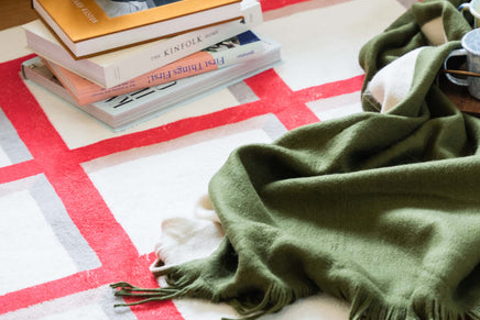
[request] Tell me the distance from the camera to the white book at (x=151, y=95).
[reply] I'd estimate 9.1 ft.
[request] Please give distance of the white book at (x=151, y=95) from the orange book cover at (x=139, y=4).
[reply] It's about 0.5 ft.
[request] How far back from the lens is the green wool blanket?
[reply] Close to 8.1 ft.
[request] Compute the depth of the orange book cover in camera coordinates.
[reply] It's roughly 9.2 ft from the lens.
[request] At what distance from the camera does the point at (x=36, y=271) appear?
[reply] Estimated at 8.1 ft.
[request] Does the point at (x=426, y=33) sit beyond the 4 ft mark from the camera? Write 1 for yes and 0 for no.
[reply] 1
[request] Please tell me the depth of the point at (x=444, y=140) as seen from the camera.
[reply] The camera is 8.3 ft from the point at (x=444, y=140).
